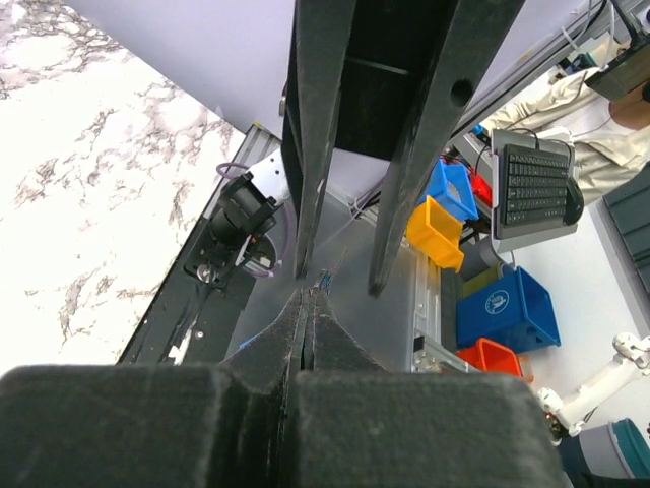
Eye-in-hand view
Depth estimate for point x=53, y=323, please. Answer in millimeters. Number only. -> 462
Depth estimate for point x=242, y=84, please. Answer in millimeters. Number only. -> 792
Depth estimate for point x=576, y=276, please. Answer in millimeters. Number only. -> 2352
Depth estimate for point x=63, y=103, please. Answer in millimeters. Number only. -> 599
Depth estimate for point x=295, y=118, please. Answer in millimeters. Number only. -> 174
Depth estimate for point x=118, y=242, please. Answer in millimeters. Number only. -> 555
